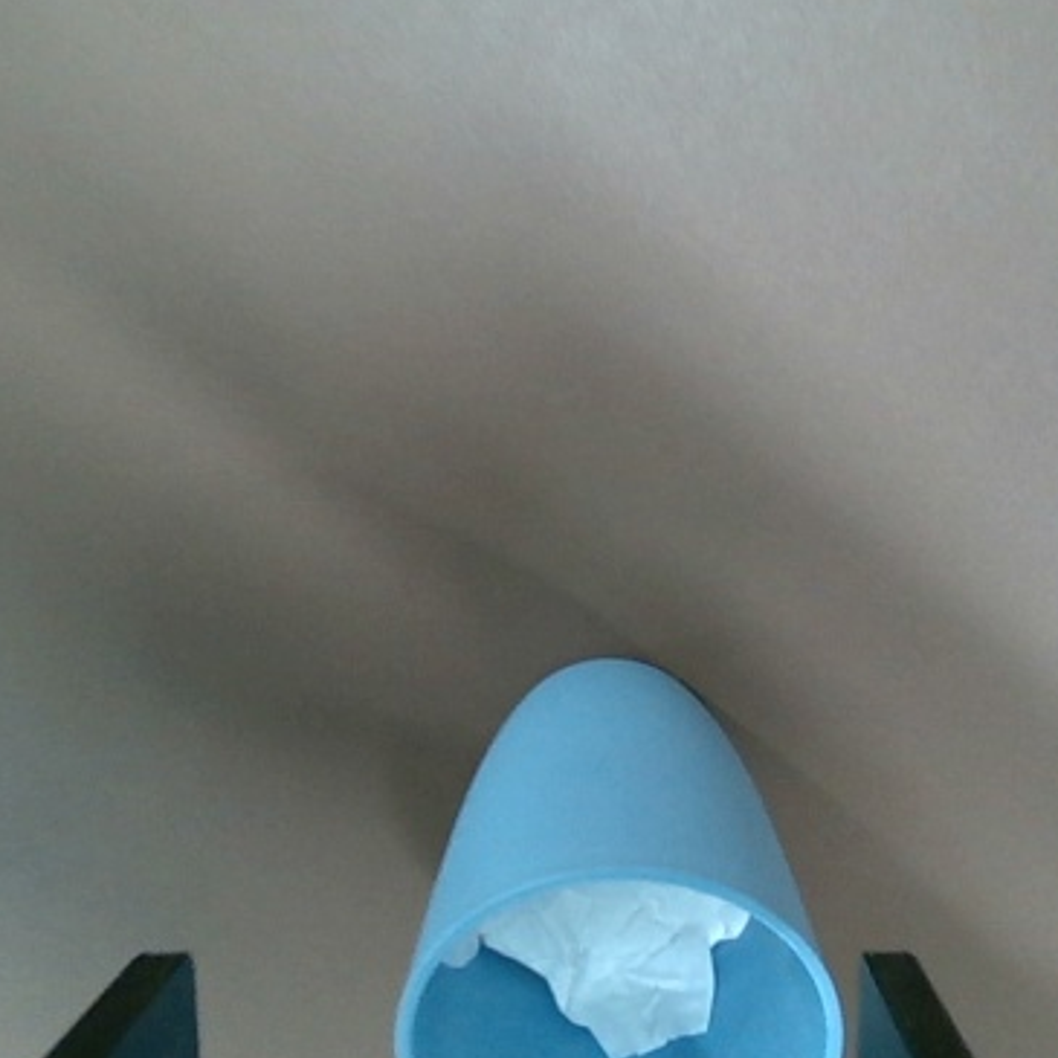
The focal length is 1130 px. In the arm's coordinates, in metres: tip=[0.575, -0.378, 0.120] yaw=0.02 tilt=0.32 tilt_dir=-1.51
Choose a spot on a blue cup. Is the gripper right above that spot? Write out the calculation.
Blue cup: at (613, 778)
Going straight down, the gripper lands at: (535, 870)
Offset right in the picture: about 0.013 m
Offset up in the picture: about -0.003 m
Picture right, in the arm's axes = (cos(yaw), sin(yaw)) = (cos(0.02), sin(0.02)) = (1.000, 0.020)
Picture up, in the arm's axes = (-sin(yaw), cos(yaw)) = (-0.020, 1.000)
Move = offset right * picture right + offset up * picture up = 0.013 * (1.000, 0.020) + (-0.003) * (-0.020, 1.000) = (0.013, -0.003) m
New position = tip + move = (0.575, -0.378) + (0.013, -0.003) = (0.588, -0.381) m
Distance to move = sqrt(0.013^2 + (-0.003)^2) = 0.013 m
Lined up (within 0.02 m)? 0.013 < 0.02, so yes
